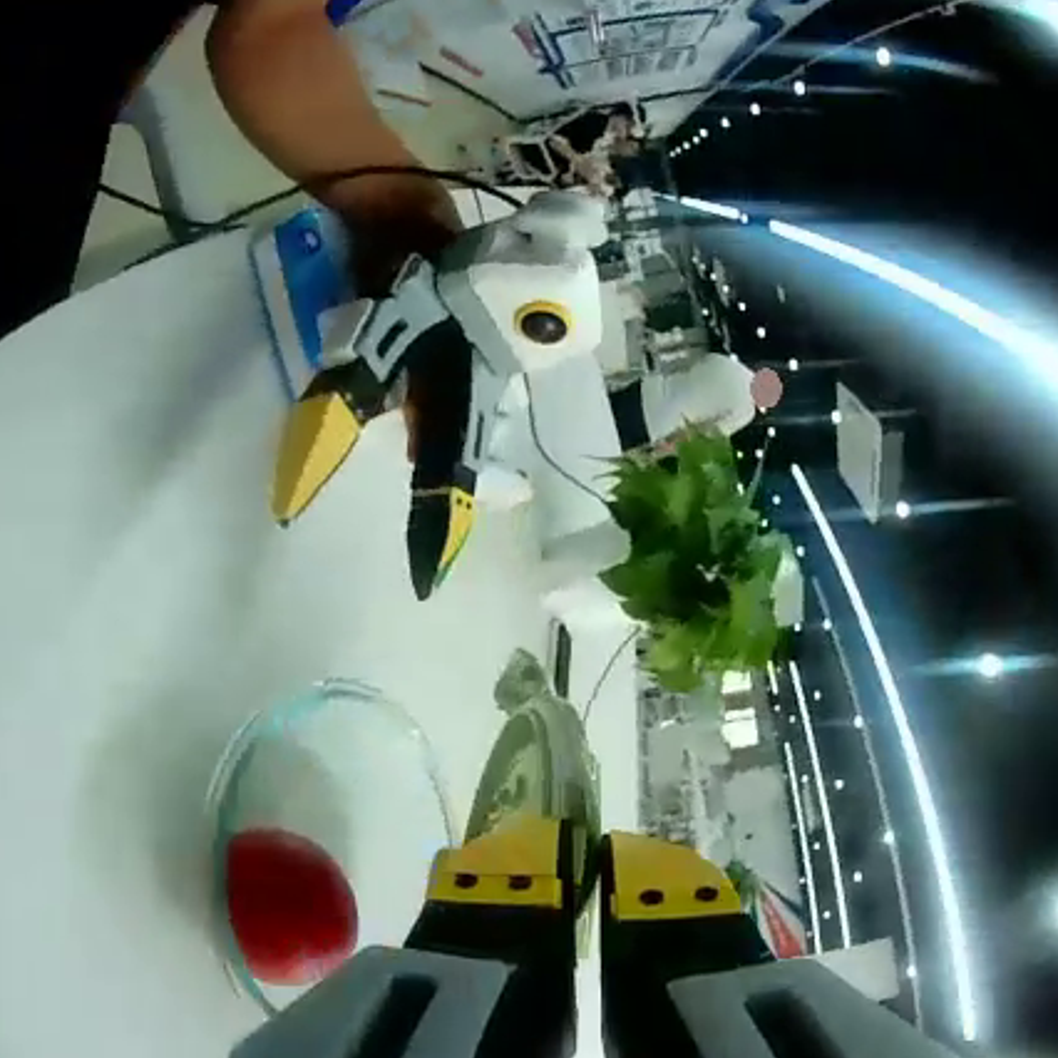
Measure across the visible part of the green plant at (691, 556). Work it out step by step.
Real size ~ 29.4 cm
Endpoints: (639, 458), (750, 667)
Apparent size = sqrt((750 - 639)**2 + (667 - 458)**2) = 237 px
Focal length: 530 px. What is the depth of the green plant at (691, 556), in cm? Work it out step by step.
Depth = focal length * real size / apparent size = 530 * 29.4 / 237 = 65.7 cm
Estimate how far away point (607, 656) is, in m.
1.03
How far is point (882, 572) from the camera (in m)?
4.32
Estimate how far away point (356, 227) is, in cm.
23.1
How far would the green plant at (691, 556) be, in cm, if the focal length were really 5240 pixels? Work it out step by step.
Depth = focal length * real size / apparent size = 5240 * 29.4 / 237 = 650.0 cm
